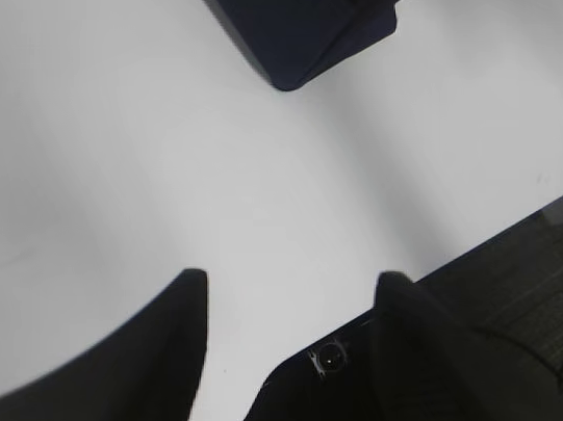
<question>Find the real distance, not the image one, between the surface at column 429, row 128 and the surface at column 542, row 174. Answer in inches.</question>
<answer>4.4 in.</answer>
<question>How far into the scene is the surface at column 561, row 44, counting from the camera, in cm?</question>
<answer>49.1 cm.</answer>
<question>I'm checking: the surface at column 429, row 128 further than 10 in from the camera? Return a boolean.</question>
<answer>True</answer>
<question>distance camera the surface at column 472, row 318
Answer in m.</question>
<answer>1.207 m.</answer>
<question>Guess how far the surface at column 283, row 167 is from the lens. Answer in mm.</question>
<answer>429 mm.</answer>
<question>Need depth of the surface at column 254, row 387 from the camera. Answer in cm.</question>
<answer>39.1 cm.</answer>
